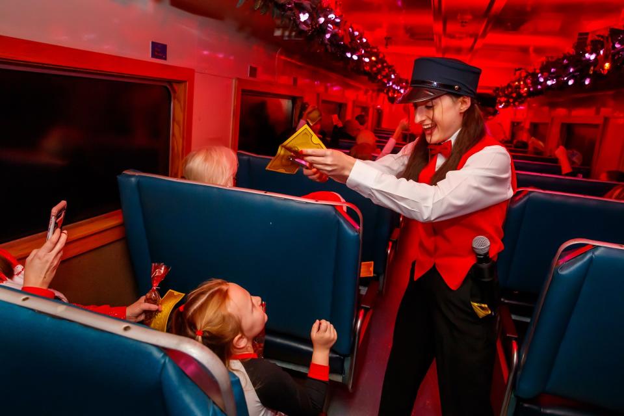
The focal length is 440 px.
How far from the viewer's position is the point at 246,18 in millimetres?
4074

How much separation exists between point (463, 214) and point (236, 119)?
9.48ft

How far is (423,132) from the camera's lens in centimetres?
201

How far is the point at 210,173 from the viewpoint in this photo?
8.37 feet

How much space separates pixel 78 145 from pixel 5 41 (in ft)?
2.46

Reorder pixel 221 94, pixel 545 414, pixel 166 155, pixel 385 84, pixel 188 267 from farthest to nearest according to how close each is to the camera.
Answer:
pixel 385 84 → pixel 221 94 → pixel 166 155 → pixel 188 267 → pixel 545 414

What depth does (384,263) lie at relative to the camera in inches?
145

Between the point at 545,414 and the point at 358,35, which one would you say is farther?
the point at 358,35

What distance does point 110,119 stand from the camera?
266 cm

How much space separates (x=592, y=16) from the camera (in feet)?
21.6

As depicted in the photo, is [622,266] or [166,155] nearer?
[622,266]

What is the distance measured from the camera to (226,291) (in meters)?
1.54

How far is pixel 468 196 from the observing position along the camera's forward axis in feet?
5.35

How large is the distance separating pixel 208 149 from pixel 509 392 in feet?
6.64

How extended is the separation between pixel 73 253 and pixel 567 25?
805 cm

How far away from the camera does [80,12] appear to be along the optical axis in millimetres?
2191

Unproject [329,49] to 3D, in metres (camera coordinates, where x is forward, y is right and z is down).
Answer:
(4.83, 0.19, -1.75)

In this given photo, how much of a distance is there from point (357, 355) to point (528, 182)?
116 inches

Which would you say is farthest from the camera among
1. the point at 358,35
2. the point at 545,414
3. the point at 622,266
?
the point at 358,35

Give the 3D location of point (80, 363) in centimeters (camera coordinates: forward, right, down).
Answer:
(80, -42, 28)

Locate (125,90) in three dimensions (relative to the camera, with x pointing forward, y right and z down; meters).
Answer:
(2.73, -1.17, -0.74)

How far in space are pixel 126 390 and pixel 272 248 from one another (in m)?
1.33

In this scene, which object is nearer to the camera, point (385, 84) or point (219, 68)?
point (219, 68)
